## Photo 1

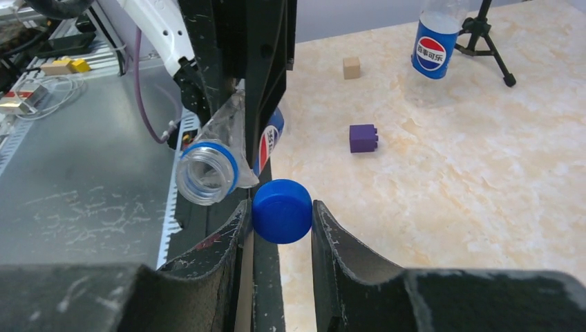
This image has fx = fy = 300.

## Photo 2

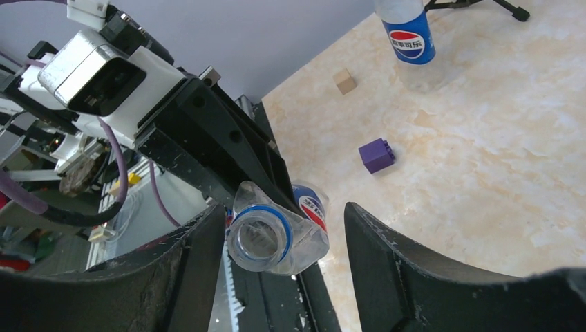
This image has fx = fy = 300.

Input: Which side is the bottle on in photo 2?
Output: Right.
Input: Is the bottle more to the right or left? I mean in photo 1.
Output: Right.
